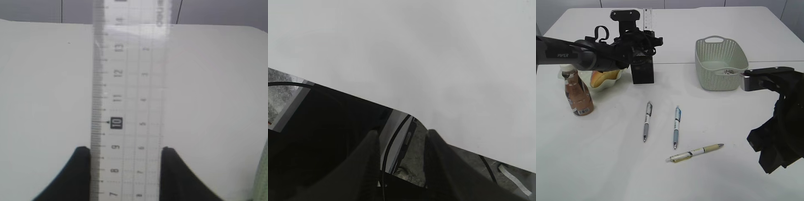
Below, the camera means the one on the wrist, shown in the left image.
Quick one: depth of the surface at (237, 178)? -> The surface at (237, 178) lies at roughly 34.1 centimeters from the camera.
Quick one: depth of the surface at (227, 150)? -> The surface at (227, 150) lies at roughly 38.0 centimeters from the camera.
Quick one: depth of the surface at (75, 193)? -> The surface at (75, 193) lies at roughly 8.2 centimeters from the camera.
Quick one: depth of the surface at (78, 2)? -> The surface at (78, 2) lies at roughly 81.7 centimeters from the camera.
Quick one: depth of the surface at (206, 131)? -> The surface at (206, 131) lies at roughly 40.9 centimeters from the camera.
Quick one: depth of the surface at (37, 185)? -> The surface at (37, 185) lies at roughly 28.5 centimeters from the camera.
